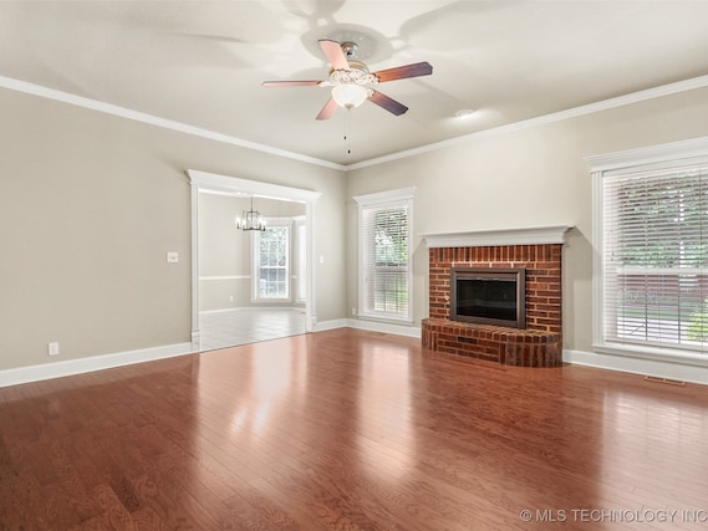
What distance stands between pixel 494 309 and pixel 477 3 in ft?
11.6

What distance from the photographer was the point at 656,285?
156 inches

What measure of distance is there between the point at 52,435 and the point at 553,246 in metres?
5.02

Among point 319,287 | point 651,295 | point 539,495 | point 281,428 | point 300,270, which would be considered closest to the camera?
point 539,495

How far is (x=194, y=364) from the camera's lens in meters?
4.42

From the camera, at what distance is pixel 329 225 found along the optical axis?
6.82 m

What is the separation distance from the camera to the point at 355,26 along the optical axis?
2.87m

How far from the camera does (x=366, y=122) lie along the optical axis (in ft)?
15.8

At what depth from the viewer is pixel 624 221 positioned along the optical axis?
4157mm

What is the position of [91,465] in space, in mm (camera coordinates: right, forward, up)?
(-1524, 2199, -1162)

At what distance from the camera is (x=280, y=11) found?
2.69 meters

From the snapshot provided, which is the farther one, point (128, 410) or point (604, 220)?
point (604, 220)

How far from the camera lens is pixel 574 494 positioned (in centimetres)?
193

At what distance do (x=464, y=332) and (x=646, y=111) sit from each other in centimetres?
308

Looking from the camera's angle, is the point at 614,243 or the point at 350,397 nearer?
the point at 350,397

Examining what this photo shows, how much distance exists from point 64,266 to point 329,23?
11.7 ft

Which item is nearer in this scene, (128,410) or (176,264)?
(128,410)

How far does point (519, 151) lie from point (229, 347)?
184 inches

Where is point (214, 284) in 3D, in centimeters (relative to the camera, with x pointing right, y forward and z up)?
(-352, 961, -47)

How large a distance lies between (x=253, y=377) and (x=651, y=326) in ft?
13.7

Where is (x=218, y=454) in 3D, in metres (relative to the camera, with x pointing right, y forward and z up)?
(-0.83, 2.33, -1.16)

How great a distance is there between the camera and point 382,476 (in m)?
2.08

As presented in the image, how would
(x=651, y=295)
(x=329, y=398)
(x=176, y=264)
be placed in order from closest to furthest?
(x=329, y=398), (x=651, y=295), (x=176, y=264)
